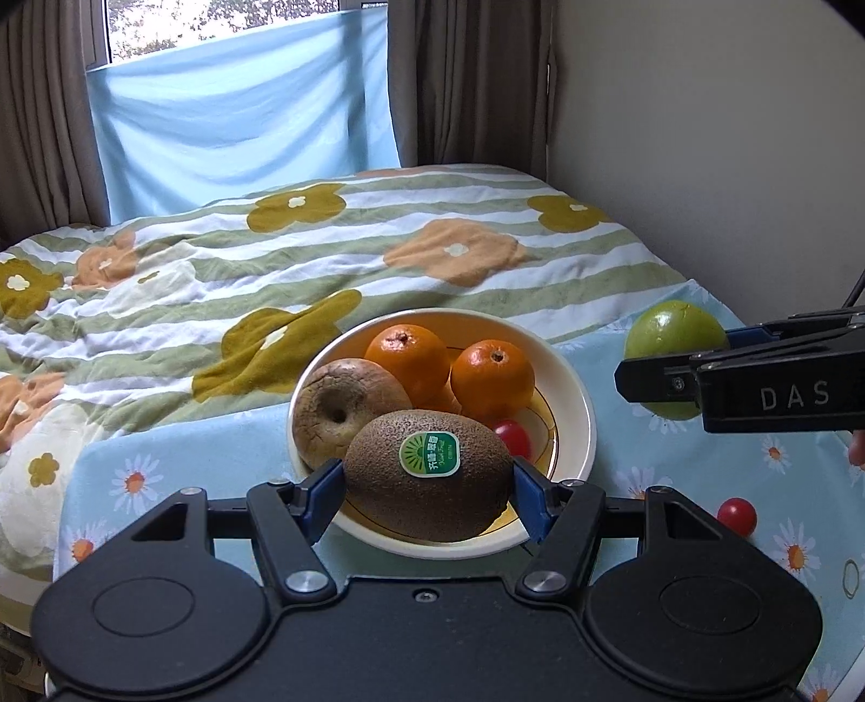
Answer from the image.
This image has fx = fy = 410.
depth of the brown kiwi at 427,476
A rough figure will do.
Somewhere near 0.12 m.

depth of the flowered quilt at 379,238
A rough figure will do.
Somewhere near 0.85 m.

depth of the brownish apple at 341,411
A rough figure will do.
Somewhere near 0.22 m.

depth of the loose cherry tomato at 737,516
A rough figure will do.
Somewhere near 0.20 m.

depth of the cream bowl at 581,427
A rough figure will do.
Somewhere near 0.25 m.

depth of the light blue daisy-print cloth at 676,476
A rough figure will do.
Somewhere near 0.25 m.

